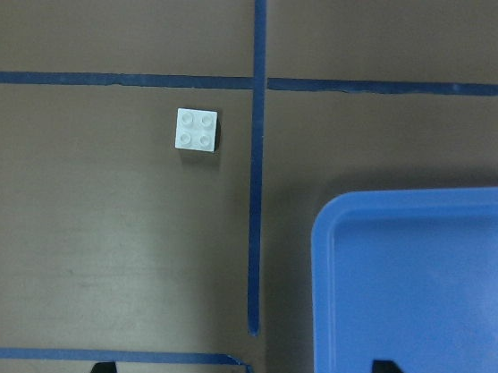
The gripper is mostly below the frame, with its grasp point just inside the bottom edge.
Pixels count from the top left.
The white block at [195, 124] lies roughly 8.8 inches from the fingertips.
